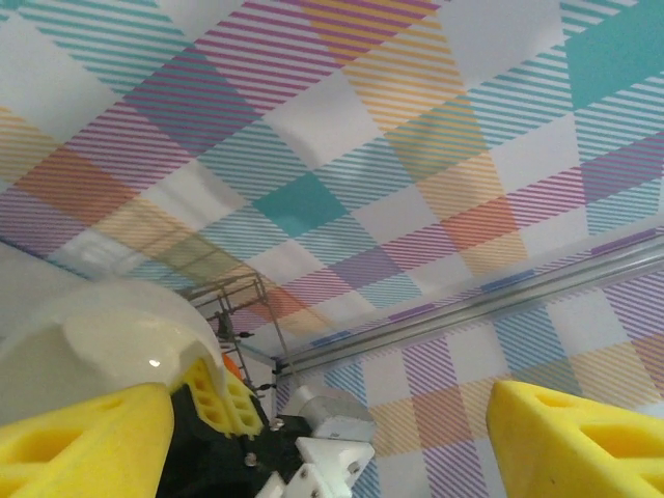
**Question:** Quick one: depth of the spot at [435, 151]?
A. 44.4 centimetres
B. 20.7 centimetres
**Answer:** A

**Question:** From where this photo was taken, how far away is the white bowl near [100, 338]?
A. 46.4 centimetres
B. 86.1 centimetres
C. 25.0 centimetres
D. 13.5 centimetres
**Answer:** C

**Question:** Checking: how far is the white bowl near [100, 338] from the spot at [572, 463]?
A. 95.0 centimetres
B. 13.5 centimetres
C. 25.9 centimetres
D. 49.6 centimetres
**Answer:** C

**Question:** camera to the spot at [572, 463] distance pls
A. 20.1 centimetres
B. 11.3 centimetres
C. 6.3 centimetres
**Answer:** C

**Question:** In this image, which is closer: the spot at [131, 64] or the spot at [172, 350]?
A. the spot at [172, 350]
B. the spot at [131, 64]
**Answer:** A

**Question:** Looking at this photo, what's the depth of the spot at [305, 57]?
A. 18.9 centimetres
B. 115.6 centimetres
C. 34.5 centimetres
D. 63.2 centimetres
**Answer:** C

